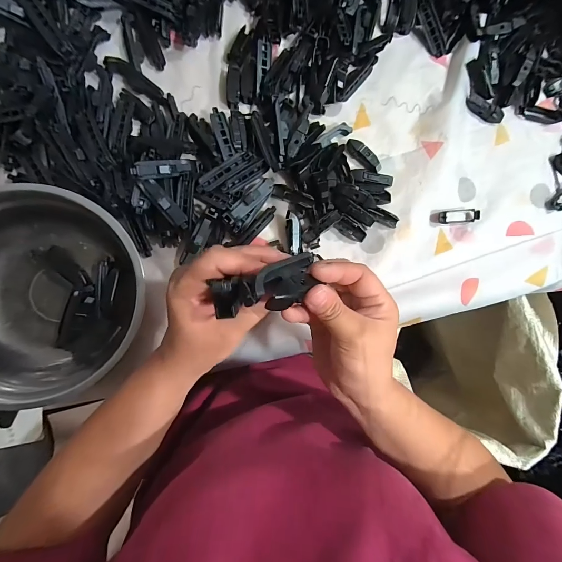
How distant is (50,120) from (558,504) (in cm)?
59.1

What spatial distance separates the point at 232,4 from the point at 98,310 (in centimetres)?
40.0

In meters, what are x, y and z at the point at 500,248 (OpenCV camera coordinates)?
(0.283, -0.042, 0.371)

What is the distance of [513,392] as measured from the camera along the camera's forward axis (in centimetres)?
48.7

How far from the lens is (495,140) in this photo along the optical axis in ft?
1.225

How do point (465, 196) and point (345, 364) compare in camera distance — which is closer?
point (345, 364)

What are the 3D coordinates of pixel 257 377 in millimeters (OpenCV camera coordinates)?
(-28, 120, 385)

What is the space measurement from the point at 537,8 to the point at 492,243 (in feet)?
1.006

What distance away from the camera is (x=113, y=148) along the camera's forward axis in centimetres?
32.6

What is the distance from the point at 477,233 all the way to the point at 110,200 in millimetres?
439

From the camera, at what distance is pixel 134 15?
339 mm

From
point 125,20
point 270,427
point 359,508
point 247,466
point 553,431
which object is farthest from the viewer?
point 553,431

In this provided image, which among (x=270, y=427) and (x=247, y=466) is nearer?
(x=247, y=466)

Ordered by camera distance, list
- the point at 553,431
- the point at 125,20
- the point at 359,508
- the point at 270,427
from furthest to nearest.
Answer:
1. the point at 553,431
2. the point at 125,20
3. the point at 270,427
4. the point at 359,508

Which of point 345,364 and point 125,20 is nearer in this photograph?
point 345,364

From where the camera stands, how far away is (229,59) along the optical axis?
0.353 m

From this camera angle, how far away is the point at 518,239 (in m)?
0.374

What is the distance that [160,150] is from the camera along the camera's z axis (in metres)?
0.332

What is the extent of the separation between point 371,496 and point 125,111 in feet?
1.383

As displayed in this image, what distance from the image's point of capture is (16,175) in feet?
1.127

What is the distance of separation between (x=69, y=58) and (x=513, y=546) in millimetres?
587

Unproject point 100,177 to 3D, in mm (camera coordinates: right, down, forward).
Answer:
(-191, -111, 327)

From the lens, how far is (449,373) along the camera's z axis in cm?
65.4
